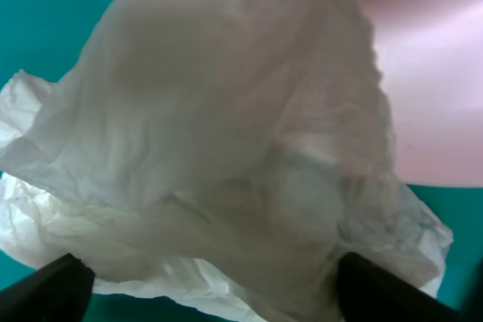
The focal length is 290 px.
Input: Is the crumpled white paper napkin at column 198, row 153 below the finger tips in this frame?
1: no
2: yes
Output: 1
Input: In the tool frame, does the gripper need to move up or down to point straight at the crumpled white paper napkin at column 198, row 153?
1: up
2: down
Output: 1
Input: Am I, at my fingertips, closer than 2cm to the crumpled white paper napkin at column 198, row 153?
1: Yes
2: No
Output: 2
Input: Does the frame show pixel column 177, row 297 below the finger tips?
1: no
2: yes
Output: 2
